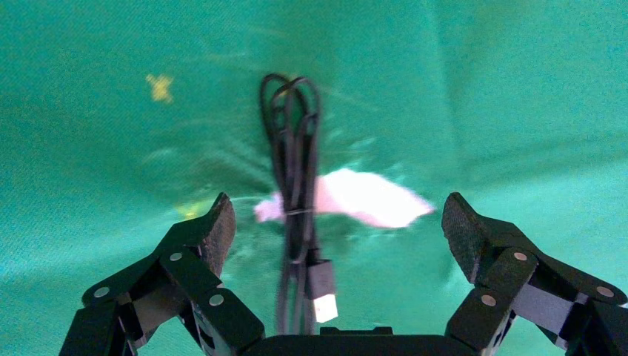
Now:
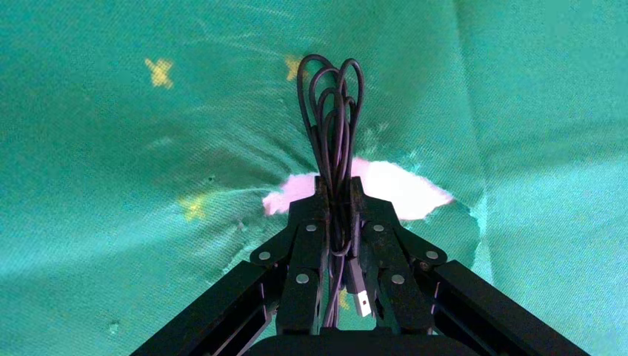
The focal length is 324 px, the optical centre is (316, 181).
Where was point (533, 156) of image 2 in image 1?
[511, 169]
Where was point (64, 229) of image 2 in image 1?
[67, 234]
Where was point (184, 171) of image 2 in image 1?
[181, 180]
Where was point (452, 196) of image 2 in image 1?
[433, 206]
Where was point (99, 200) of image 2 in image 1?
[100, 207]
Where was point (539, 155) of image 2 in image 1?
[517, 168]
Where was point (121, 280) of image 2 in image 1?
hidden
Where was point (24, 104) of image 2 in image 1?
[32, 116]
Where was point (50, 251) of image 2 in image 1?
[53, 254]
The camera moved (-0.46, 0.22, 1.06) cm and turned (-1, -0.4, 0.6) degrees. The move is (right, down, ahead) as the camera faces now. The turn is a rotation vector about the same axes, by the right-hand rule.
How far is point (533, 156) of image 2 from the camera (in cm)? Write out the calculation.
Same point in image 1: (511, 169)
Lens distortion: small
Without the rotation = (511, 169) rotated by (1, 0.4, -0.6) degrees = (514, 161)
Parallax in x = 514 − 533 = -19 px
Pixels from centre = 514 − 316 = 198 px
Depth = (focal length × move right − pixels from centre × move ahead) / parallax = (324 × (-0.46) − 198 × 1.06) / (-19) = (-149.04 − 209.88) / (-19) = -358.92 / (-19) = 18.9 cm
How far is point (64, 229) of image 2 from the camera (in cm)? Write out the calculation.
Same point in image 1: (67, 234)
Lens distortion: small
Without the rotation = (67, 234) rotated by (1, 0.4, -0.6) degrees = (72, 231)
Parallax in x = 72 − 64 = 8 px, too small to triangulate
Estimated depth ≈ 15.2 cm
